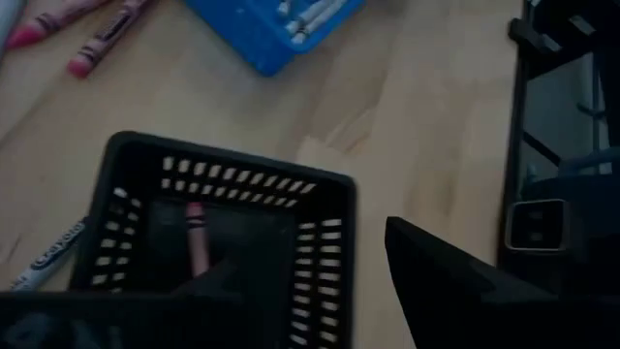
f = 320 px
Operator: To get the tool pointing straight at the pale grey crayon at (44, 261), which way do I go and by how much in centimeters?
Robot: left by 13.1 cm and down by 2.8 cm
Operator: Relative to the gripper's current aim, how far over and up or down is the black basket at (228, 233) in centimeters?
Robot: left by 5.9 cm and down by 3.7 cm
Operator: How much does the wrist need to advance for the fingertips to be even with the black basket at (228, 233) in centimeters?
Robot: roughly 6.2 cm
